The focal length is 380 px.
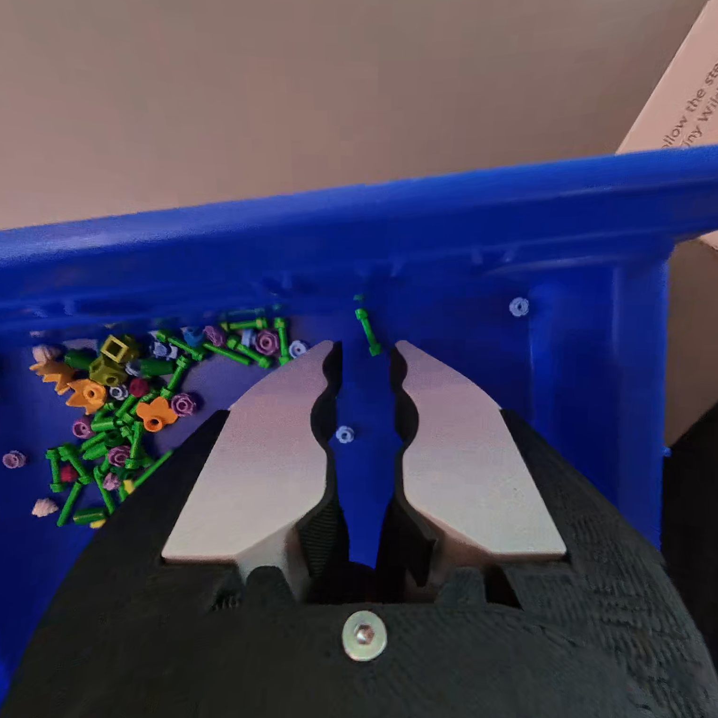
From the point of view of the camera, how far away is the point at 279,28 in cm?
14.4

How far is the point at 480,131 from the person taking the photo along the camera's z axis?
0.146 m

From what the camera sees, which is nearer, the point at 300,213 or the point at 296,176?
the point at 300,213

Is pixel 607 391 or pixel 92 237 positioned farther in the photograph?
pixel 607 391

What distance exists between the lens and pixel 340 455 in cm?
16.3

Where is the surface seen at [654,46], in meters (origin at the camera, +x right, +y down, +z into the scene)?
(0.107, -0.112, 0.139)

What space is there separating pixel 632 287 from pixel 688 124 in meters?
0.088

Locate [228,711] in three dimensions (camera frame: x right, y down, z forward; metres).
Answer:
(-0.015, 0.040, 0.042)

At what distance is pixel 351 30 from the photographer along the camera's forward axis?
14.3 cm

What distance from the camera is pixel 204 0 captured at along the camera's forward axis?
0.144 meters

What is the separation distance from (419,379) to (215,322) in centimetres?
8.5

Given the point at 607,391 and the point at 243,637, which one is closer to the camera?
the point at 243,637

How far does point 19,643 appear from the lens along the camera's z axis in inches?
7.14

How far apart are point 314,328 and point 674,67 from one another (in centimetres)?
16.1

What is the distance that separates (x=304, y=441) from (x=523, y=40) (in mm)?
162

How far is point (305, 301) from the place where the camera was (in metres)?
0.126

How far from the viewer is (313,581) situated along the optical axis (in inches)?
6.50

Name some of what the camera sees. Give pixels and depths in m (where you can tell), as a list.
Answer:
- small lilac flower stud [344, 434]
- blue bin [356, 220]: 0.059 m
